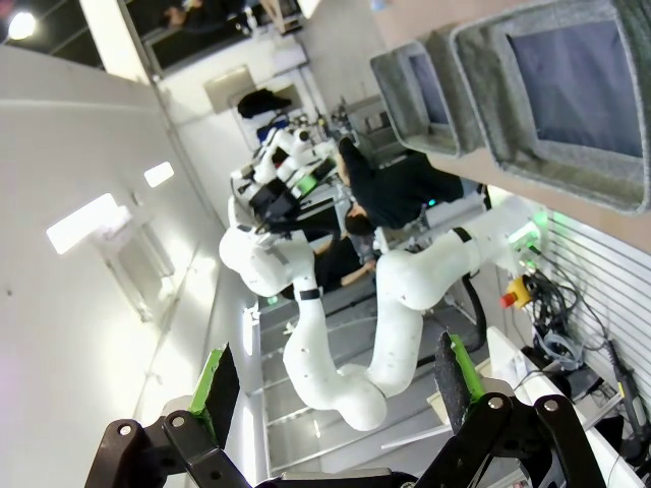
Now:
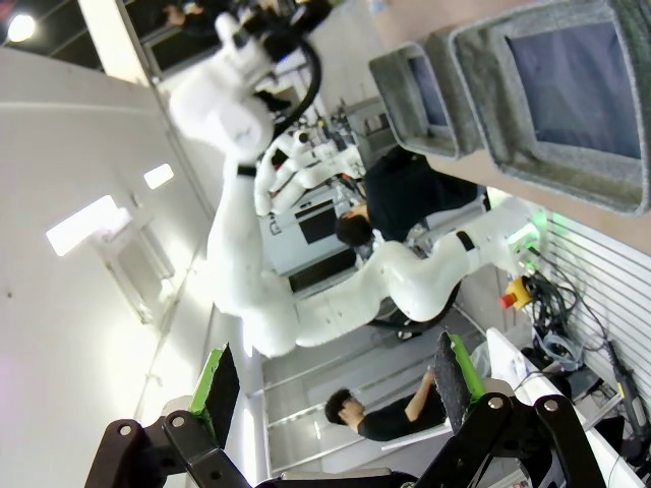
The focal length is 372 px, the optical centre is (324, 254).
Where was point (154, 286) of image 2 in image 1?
[154, 284]
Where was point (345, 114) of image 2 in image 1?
[345, 112]
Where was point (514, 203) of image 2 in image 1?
[515, 202]
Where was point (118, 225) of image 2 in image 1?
[118, 223]
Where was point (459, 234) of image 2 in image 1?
[459, 232]
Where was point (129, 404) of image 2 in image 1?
[129, 402]
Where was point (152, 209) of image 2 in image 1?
[152, 208]
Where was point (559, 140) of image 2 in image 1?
[561, 139]
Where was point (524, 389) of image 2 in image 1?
[524, 389]
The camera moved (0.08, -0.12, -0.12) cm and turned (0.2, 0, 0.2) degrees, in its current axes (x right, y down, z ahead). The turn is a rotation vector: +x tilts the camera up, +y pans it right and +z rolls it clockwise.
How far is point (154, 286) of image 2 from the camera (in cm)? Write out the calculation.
Match in image 1: (154, 284)
Lens distortion: too large to triangulate
Depth by eye ≈ 301.7 cm
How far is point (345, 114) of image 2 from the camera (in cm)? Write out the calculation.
Match in image 1: (345, 112)
Lens distortion: too large to triangulate
Depth by eye ≈ 216.4 cm
